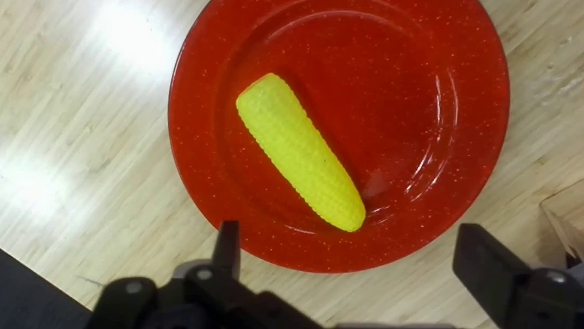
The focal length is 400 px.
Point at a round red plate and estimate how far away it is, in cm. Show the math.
Pixel: (391, 100)
Opposite edges: (169, 131), (505, 131)
Size in the image = 505 - 169 = 336 px
Real size ≈ 25.7 cm
Distance from the camera = focal length × real size / size in the image = 400 × 25.7 / 336 = 30.6 cm
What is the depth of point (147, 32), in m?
0.30
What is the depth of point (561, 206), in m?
0.34
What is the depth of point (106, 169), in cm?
35.0
